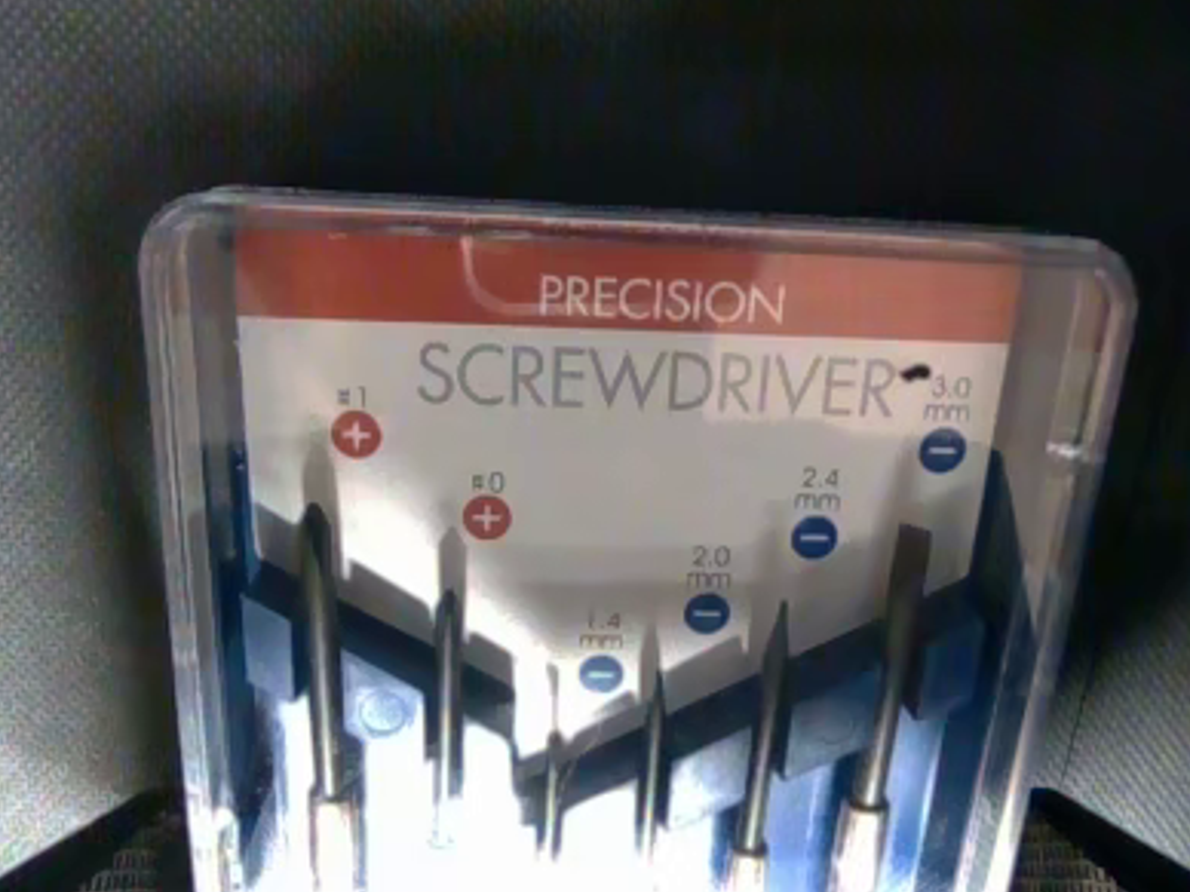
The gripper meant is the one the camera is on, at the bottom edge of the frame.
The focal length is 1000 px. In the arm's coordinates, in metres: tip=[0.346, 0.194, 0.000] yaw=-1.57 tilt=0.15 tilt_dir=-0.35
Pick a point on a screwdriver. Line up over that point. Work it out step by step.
Screwdriver: at (866, 813)
Where the gripper would land: (591, 851)
Gap right in the picture ≈ 0.027 m
Gap up in the picture ≈ 0.004 m
Picture right, in the arm's axes = (cos(yaw), sin(yaw)) = (cos(-1.57), sin(-1.57)) = (0.001, -1.000)
Picture up, in the arm's axes = (-sin(yaw), cos(yaw)) = (1.000, 0.001)
Move = gap right × picture right + gap up × picture up = 0.027 × (0.001, -1.000) + 0.004 × (1.000, 0.001) = (0.004, -0.027) m
New position = tip + move = (0.346, 0.194) + (0.004, -0.027) = (0.350, 0.167) m
Length of the move = √(0.004² + (-0.027)²) = 0.027 m
Lined up already (within 0.02 m)? 0.027 ≥ 0.02, so no
